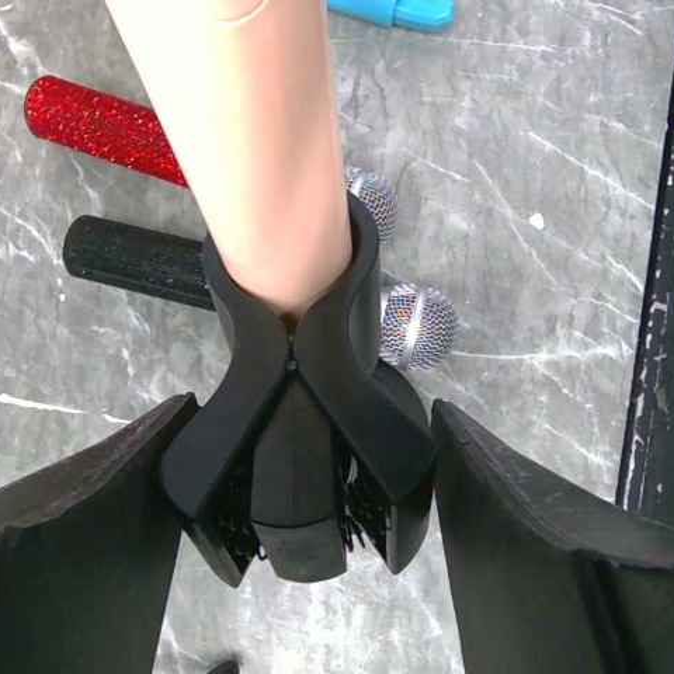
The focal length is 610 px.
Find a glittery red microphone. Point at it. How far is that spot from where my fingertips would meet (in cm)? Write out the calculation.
Where the fingertips would meet: at (314, 412), depth ≈ 14.9 cm
Glittery red microphone: at (107, 127), depth ≈ 36.5 cm
Ahead = object depth − fingertip depth = 36.5 − 14.9 = 21.6 cm
Right of the fingertips ≈ -13.4 cm
Down from the fingertips ≈ -14.7 cm
Total distance = √(ahead² + right² + down²) = √(21.6² + (-13.4)² + (-14.7)²) = 29.4 cm
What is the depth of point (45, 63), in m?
0.405
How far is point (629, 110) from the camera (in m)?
0.390
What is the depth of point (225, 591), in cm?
36.3
